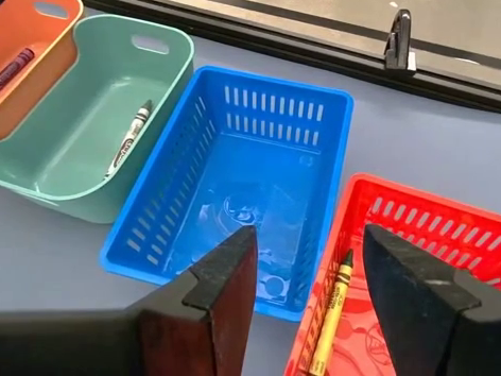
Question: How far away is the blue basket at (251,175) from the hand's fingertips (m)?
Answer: about 0.161 meters

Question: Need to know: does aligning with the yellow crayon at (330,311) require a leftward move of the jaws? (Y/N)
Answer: N

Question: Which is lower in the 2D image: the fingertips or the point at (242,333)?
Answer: the point at (242,333)

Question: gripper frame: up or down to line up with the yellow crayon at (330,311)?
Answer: down

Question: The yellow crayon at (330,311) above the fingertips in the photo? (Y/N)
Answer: N

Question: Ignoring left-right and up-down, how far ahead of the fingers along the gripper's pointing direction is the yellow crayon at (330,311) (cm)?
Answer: about 7.2 centimeters

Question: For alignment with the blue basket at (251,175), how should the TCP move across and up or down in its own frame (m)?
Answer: 0.034 meters left / 0.032 meters down

